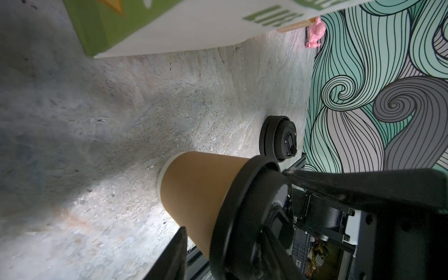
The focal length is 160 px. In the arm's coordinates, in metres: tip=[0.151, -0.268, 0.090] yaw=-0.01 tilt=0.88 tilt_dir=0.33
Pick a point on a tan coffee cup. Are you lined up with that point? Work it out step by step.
Tan coffee cup: at (198, 191)
Spot straight below the gripper: (219, 235)
Error right in the image: about 0.007 m, ignoring height (the point only appears left of the landing spot because of the viewpoint)
Error up in the image: about 0.016 m
Image right, in the arm's axes = (cos(yaw), sin(yaw)) = (cos(-0.01), sin(-0.01)) = (1.000, -0.010)
Image up, in the arm's axes = (-sin(yaw), cos(yaw)) = (0.010, 1.000)
Move = error right * image right + error up * image up = 0.007 * (1.000, -0.010) + 0.016 * (0.010, 1.000) = (0.007, 0.016) m
New position = tip + move = (0.151, -0.268) + (0.007, 0.016) = (0.158, -0.252) m
Distance to move = sqrt(0.007^2 + 0.016^2) = 0.017 m
Lined up (within 0.02 m)? 0.017 < 0.02, so yes
